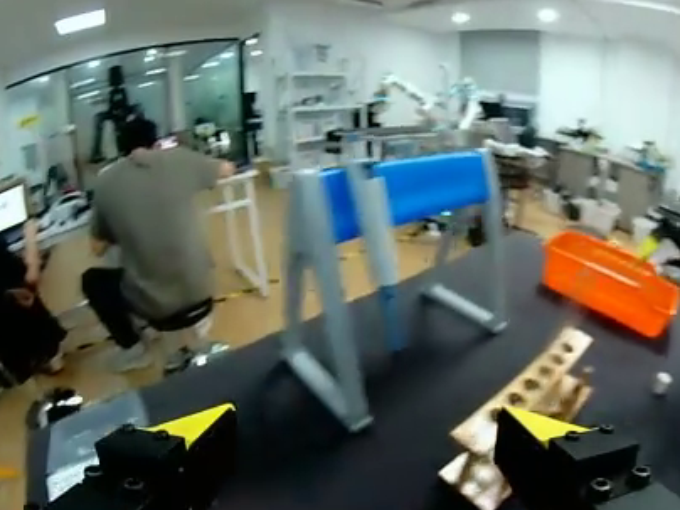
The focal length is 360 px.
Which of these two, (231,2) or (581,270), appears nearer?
(581,270)

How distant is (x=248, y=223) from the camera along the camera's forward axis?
3293mm

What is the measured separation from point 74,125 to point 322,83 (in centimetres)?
381.7

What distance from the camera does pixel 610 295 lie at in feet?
1.666

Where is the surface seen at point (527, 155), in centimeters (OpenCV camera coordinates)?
(127.9, -71.0, 216.7)

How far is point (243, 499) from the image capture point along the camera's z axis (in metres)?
0.286

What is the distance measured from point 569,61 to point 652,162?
7.629 feet

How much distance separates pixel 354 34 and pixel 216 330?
15.207 ft

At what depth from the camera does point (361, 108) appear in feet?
16.098

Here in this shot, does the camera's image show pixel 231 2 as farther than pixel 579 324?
Yes

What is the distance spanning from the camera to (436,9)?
12.962 ft

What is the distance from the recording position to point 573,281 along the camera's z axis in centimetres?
57.6

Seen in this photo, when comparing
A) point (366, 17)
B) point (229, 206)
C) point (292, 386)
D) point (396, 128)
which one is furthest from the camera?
point (366, 17)

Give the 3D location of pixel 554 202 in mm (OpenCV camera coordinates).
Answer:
(2243, -589, 3265)

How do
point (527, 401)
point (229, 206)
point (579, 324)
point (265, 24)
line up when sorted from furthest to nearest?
point (265, 24)
point (229, 206)
point (579, 324)
point (527, 401)

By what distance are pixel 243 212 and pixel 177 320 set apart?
2.423 metres

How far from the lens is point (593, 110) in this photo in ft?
12.917

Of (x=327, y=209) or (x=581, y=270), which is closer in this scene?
(x=327, y=209)

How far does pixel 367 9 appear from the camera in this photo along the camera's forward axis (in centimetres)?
445.6

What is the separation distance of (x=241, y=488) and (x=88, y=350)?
1919 millimetres

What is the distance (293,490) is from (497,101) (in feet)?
20.279

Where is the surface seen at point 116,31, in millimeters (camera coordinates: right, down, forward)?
(-3272, -3290, 3664)

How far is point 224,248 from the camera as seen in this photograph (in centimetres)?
279.3
